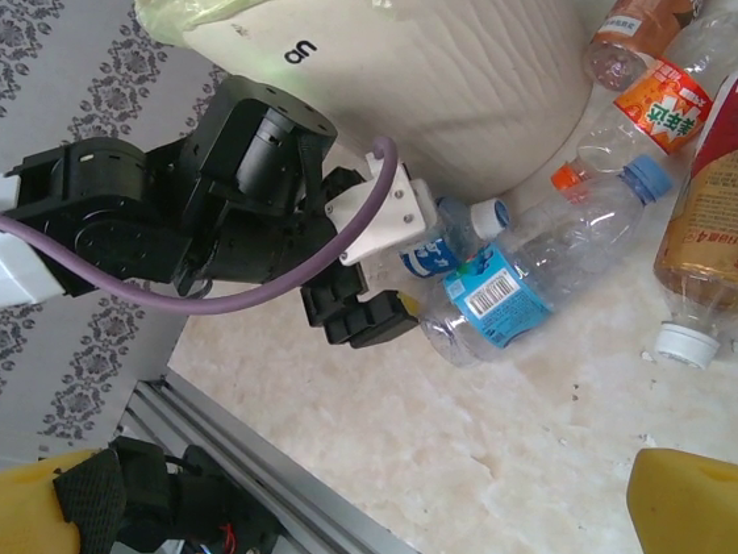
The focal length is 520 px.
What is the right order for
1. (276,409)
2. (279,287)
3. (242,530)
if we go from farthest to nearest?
(276,409) → (242,530) → (279,287)

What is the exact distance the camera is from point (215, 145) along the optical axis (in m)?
0.282

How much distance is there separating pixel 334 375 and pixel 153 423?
1.158ft

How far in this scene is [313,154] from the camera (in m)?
0.295

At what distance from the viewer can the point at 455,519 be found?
387 millimetres

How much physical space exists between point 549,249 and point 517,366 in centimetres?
9.5

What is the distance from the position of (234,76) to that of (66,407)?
2.115 ft

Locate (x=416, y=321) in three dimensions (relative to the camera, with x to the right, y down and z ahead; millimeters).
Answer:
(37, 35, 403)

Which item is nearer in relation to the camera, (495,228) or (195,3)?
(195,3)

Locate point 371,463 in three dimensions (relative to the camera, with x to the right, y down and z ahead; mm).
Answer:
(2, 165, 456)

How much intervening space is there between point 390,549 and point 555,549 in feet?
0.461

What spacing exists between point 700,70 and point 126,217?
0.361m

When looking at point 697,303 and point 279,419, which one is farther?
point 279,419

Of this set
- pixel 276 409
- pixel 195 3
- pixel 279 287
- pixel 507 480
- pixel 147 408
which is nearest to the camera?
pixel 279 287

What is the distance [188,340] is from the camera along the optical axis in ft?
2.450

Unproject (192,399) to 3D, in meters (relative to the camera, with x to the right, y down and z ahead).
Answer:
(-0.236, 0.164, 0.690)

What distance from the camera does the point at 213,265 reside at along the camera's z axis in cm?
31.1

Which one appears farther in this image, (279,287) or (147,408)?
(147,408)

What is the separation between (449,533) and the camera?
386mm

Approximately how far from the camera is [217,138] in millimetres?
280

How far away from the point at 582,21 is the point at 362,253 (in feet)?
1.083

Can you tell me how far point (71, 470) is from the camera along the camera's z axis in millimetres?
80

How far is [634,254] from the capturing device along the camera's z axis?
0.372 m
